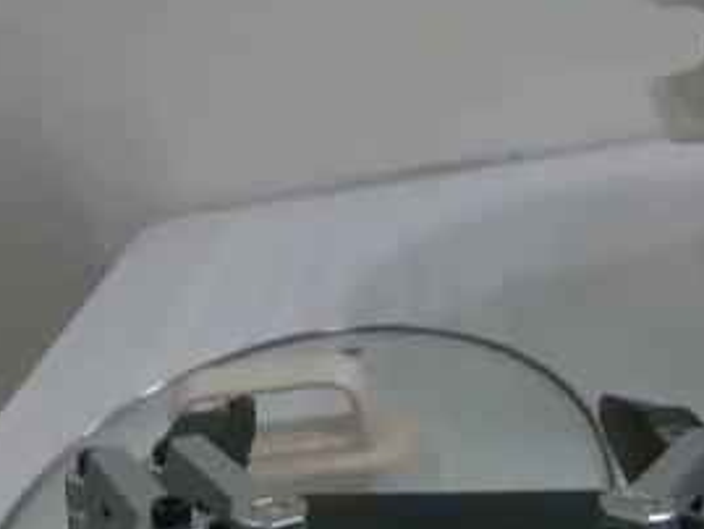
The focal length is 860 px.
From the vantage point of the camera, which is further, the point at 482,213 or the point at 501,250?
the point at 482,213

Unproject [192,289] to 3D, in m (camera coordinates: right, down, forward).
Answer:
(-0.115, 0.017, 0.632)

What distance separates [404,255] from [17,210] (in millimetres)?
390

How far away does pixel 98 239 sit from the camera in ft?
2.623

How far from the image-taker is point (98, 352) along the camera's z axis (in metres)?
0.570

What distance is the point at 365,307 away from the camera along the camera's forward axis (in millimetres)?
555

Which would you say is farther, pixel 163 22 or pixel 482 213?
pixel 163 22

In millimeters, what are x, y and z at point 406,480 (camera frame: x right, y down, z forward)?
(25, 97, 397)

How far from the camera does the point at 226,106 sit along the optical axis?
73.4 centimetres

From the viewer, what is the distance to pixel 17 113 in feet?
2.469

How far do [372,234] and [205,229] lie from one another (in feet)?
0.525

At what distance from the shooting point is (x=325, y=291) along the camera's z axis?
1.919 feet

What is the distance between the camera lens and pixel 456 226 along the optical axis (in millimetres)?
637

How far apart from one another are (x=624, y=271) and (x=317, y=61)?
1.051ft

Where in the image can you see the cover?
(456, 388)

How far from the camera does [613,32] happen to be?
682 mm

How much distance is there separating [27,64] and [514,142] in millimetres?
420
